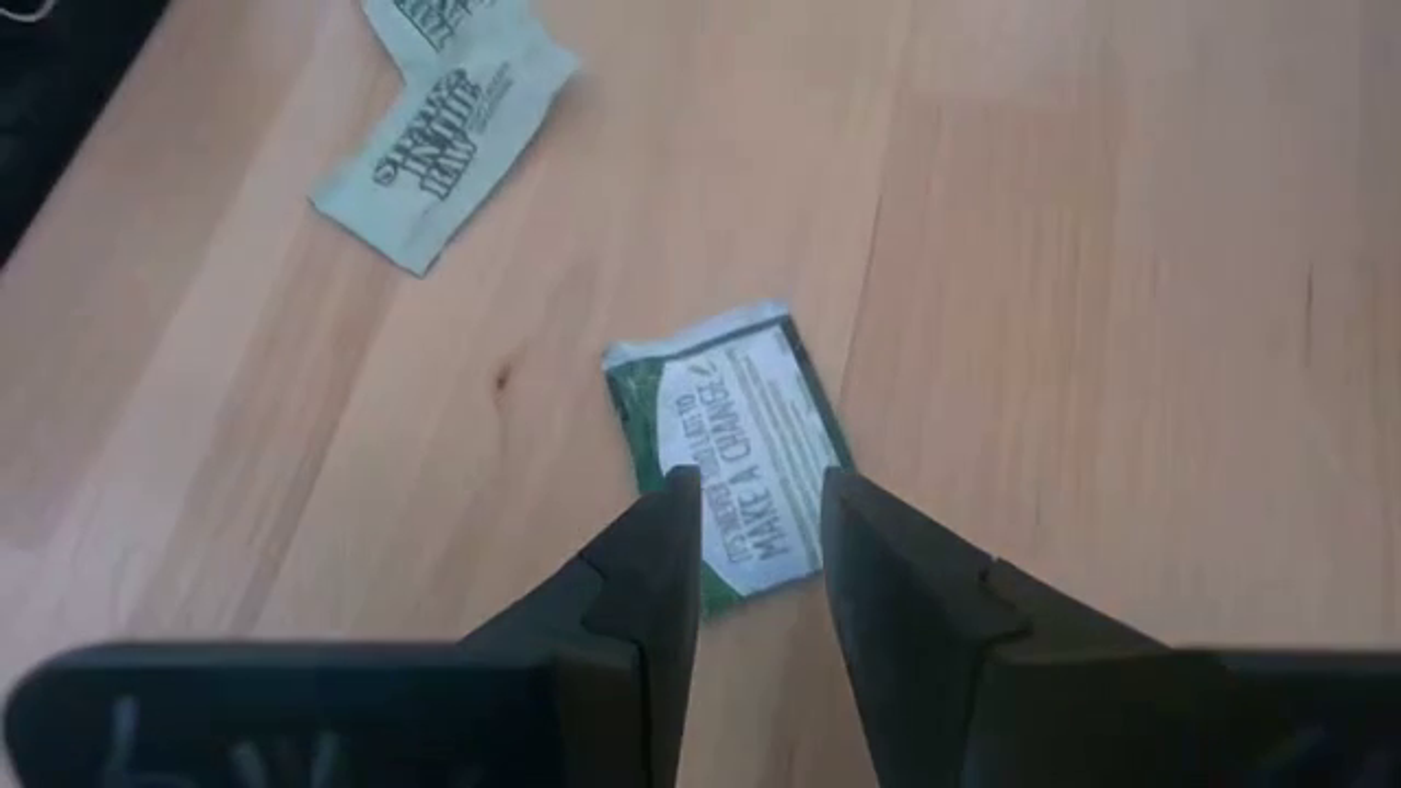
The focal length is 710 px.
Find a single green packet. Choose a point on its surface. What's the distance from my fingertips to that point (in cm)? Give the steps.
Where the fingertips would meet: at (767, 512), depth ≈ 10.9 cm
Single green packet: at (730, 445), depth ≈ 12.7 cm
Forward = object depth − fingertip depth = 12.7 − 10.9 = 1.8 cm
Right of the fingertips ≈ -0.5 cm
Down from the fingertips ≈ -0.9 cm
Distance = √(forward² + right² + down²) = √(1.8² + (-0.5)² + (-0.9)²) = 2.1 cm
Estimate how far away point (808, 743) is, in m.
0.112
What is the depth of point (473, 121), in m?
0.157
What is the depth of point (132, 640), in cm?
12.5
